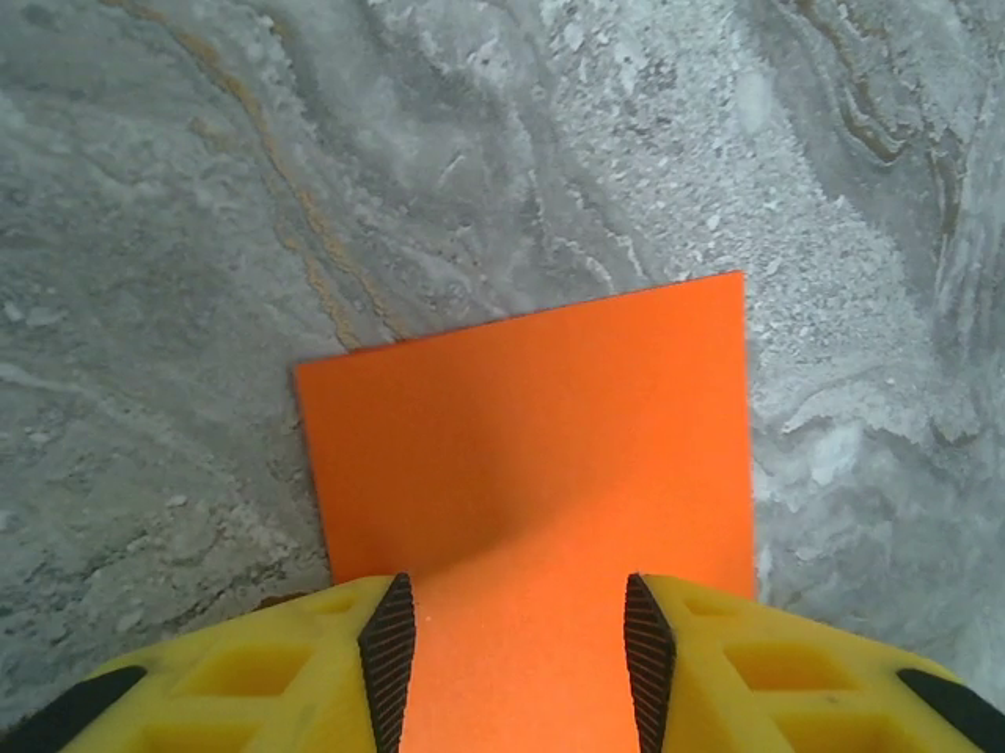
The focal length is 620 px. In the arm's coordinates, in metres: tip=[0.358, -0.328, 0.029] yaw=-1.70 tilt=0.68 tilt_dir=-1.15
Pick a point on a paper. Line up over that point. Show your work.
Paper: pixel (533, 455)
Spot straight below the gripper: (477, 580)
Offset right in the picture ≈ 0.011 m
Offset up in the picture ≈ 0.020 m
Picture right, in the arm's axes = (cos(yaw), sin(yaw)) = (cos(-1.70), sin(-1.70)) = (-0.129, -0.992)
Picture up, in the arm's axes = (-sin(yaw), cos(yaw)) = (0.992, -0.129)
Move = offset right × picture right + offset up × picture up = 0.011 × (-0.129, -0.992) + 0.020 × (0.992, -0.129) = (0.018, -0.013) m
Target = tip + move = (0.358, -0.328) + (0.018, -0.013) = (0.376, -0.341) m
Length of the move = √(0.018² + (-0.013)²) = 0.022 m
Lined up before moving (within 0.02 m)? 0.022 ≥ 0.02, so no
